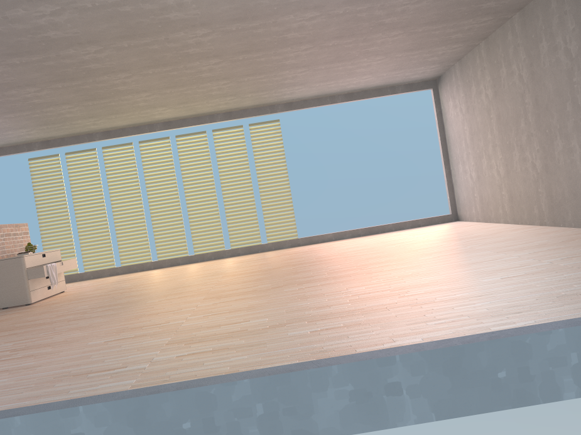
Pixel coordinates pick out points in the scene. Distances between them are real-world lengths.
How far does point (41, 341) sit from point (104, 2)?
261 centimetres

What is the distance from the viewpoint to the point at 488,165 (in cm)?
795

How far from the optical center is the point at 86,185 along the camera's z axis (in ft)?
31.3

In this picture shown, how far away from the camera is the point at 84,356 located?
10.6ft

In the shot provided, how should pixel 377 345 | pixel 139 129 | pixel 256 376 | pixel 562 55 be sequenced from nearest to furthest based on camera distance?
pixel 256 376
pixel 377 345
pixel 562 55
pixel 139 129

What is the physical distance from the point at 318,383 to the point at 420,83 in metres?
8.57

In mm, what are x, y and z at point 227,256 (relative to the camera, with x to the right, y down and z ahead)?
(-1083, 671, 9580)

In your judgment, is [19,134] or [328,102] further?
[328,102]

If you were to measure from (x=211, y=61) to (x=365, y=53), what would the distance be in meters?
2.04

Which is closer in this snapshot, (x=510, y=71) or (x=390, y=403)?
(x=390, y=403)

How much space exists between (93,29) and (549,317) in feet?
13.9

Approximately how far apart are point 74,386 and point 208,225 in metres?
7.03

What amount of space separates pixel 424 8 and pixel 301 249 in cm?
428

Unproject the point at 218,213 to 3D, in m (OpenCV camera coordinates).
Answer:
(-1.25, -0.06, 9.60)

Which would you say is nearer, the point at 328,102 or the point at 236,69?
the point at 236,69

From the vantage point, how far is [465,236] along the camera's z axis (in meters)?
6.76

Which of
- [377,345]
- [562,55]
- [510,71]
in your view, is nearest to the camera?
[377,345]

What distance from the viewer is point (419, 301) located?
3.33 meters

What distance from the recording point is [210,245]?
378 inches

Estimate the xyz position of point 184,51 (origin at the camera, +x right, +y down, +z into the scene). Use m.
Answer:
(-1.11, -1.74, 5.82)

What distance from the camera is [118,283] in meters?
7.89

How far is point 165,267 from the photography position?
31.3 feet

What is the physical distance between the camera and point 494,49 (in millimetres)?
7148
